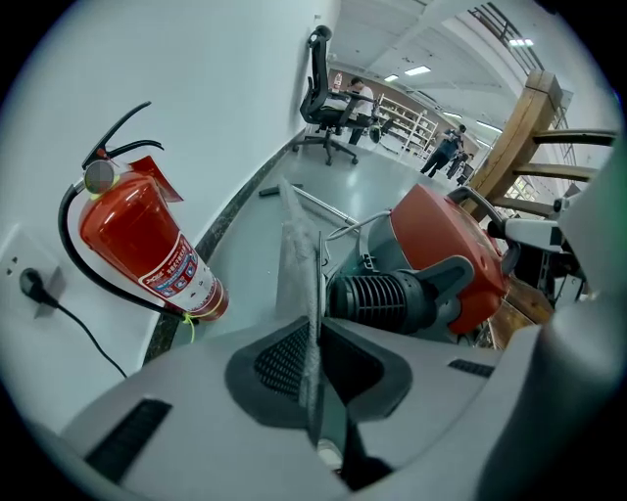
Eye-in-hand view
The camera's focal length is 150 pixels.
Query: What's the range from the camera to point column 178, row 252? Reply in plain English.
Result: The range from the camera to point column 178, row 252 is 18.7 centimetres.
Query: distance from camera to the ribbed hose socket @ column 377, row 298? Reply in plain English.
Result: The distance between the lens and the ribbed hose socket @ column 377, row 298 is 9.9 centimetres.
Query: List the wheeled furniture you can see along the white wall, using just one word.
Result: Chair
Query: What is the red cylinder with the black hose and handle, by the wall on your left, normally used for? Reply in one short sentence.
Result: It is used to put out small fires.
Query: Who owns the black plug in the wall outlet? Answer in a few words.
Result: Can't tell from the photo.
